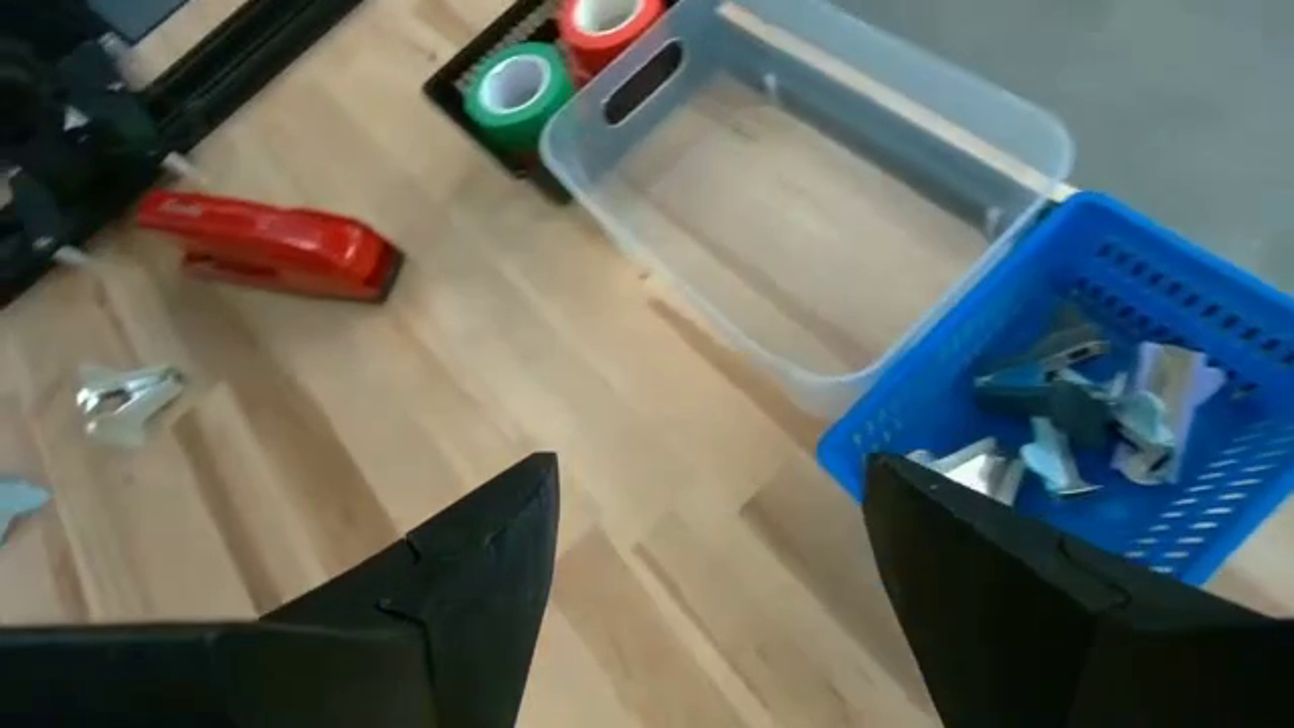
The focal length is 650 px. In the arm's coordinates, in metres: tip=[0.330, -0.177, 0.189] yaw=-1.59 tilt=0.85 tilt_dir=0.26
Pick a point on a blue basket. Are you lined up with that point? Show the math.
Blue basket: pixel (1098, 259)
Where the gripper would land, going straight down: (822, 597)
Error right in the picture ≈ 0.127 m
Error up in the picture ≈ 0.123 m
Picture right, in the arm's axes = (cos(yaw), sin(yaw)) = (cos(-1.59), sin(-1.59)) = (-0.019, -1.000)
Picture up, in the arm's axes = (-sin(yaw), cos(yaw)) = (1.000, -0.019)
Move = error right × picture right + error up × picture up = 0.127 × (-0.019, -1.000) + 0.123 × (1.000, -0.019) = (0.121, -0.129) m
New position = tip + move = (0.330, -0.177) + (0.121, -0.129) = (0.451, -0.306) m
Length of the move = √(0.121² + (-0.129)²) = 0.177 m
Lined up (within 0.02 m)? 0.177 ≥ 0.02, so no
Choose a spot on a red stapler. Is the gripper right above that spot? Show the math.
Red stapler: pixel (294, 251)
Where the gripper would land, going straight down: (822, 597)
Error right in the picture ≈ -0.281 m
Error up in the picture ≈ 0.193 m
Picture right, in the arm's axes = (cos(yaw), sin(yaw)) = (cos(-1.59), sin(-1.59)) = (-0.019, -1.000)
Picture up, in the arm's axes = (-sin(yaw), cos(yaw)) = (1.000, -0.019)
Move = error right × picture right + error up × picture up = -0.281 × (-0.019, -1.000) + 0.193 × (1.000, -0.019) = (0.198, 0.277) m
New position = tip + move = (0.330, -0.177) + (0.198, 0.277) = (0.528, 0.100) m
Length of the move = √(0.198² + 0.277²) = 0.340 m
Lined up (within 0.02 m)? 0.340 ≥ 0.02, so no
